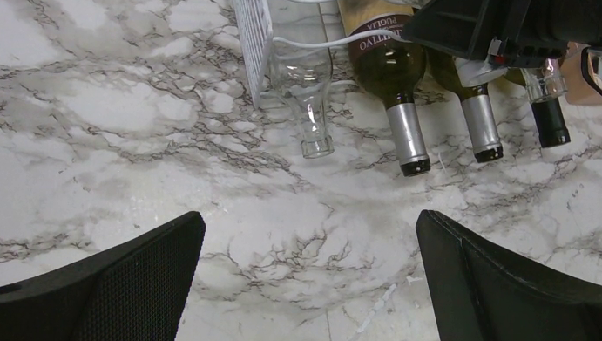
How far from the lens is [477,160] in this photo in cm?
38.9

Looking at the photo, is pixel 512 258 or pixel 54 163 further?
pixel 54 163

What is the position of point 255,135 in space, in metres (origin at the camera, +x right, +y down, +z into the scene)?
(-0.045, -0.035, 0.384)

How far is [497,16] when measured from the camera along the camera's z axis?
0.227 meters

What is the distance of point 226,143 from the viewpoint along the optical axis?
377mm

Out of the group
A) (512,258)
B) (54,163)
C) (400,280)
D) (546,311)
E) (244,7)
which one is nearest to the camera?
(546,311)

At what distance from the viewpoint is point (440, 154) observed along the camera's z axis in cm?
41.9

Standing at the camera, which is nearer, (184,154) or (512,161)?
(184,154)

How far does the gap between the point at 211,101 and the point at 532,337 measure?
0.356m

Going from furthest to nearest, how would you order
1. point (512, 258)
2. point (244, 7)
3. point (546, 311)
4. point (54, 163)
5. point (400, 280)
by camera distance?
1. point (400, 280)
2. point (54, 163)
3. point (244, 7)
4. point (512, 258)
5. point (546, 311)

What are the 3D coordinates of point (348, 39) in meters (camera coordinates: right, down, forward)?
(0.045, -0.124, 0.356)

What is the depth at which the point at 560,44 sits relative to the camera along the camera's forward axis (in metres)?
0.238

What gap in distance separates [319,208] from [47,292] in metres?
0.313

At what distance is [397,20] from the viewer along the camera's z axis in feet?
1.130

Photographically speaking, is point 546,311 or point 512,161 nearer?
point 546,311

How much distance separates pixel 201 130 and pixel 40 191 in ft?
0.473

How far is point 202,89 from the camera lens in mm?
383

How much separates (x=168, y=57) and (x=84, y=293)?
1.128 ft

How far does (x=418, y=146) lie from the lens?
352 mm

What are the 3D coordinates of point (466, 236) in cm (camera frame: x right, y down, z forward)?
(4.9, 2.0, 10.8)

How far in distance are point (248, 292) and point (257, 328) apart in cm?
3.3

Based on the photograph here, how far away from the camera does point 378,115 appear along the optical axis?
1.358 feet

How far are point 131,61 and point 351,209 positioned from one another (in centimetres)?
26.0
